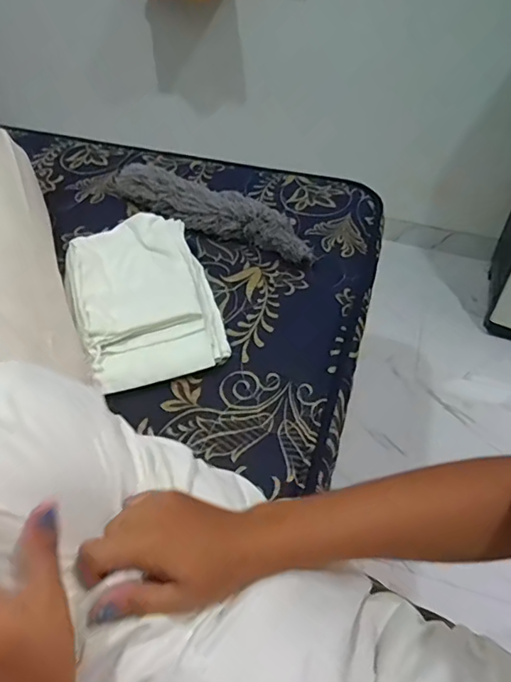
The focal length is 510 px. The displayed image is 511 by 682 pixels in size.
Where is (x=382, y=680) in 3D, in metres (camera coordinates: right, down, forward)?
(0.084, 0.227, 0.343)

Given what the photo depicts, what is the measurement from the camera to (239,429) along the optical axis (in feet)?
2.081

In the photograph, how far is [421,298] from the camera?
1630 millimetres

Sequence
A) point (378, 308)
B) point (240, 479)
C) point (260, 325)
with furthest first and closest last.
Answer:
point (378, 308), point (260, 325), point (240, 479)

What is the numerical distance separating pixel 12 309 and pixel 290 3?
1343 mm

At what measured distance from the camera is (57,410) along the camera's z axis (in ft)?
1.270

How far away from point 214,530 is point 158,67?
165.5 cm

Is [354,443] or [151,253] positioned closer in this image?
[151,253]

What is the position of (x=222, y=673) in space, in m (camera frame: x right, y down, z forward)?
(-0.021, 0.207, 0.318)

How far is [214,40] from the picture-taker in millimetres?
1530

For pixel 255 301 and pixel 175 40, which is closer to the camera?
pixel 255 301

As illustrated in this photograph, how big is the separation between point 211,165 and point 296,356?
0.560 metres

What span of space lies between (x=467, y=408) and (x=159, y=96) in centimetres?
138.7

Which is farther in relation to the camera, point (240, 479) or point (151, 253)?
point (151, 253)

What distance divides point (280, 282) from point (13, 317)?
0.402m

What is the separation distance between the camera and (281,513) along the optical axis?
395mm

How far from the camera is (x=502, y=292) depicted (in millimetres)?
1447

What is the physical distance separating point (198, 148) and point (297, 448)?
5.000ft

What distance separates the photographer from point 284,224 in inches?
33.54

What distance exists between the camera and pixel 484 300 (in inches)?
65.38

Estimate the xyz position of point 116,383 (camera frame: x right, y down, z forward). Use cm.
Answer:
(-18.4, 5.6, 67.2)

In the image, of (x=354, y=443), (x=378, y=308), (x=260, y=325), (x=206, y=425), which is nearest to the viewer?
(x=206, y=425)

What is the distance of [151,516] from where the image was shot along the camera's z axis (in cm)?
36.2
